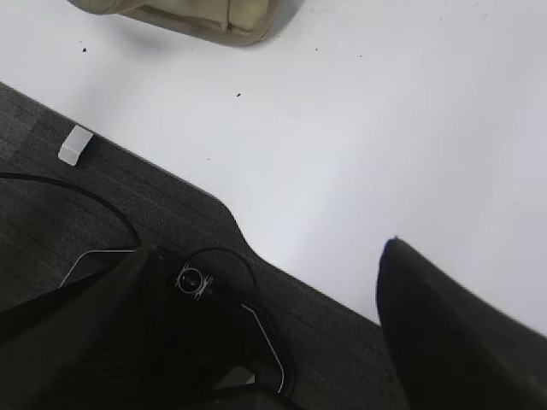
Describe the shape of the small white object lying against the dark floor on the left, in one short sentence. It is roughly rectangular, like a small block.
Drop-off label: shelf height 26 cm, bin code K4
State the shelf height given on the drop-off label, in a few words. 26 cm
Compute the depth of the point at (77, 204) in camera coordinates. Approximately 117.9 cm.
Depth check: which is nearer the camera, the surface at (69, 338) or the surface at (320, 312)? The surface at (69, 338).
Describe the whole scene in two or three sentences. A white tabletop with a few small dark specks fills much of the view, with part of a beige object at its top edge. Below the table is a dark grey floor with a black cable and a small white block-like object. Dark, blurry gripper parts show along the bottom of the photo.
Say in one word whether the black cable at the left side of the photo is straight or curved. Curved
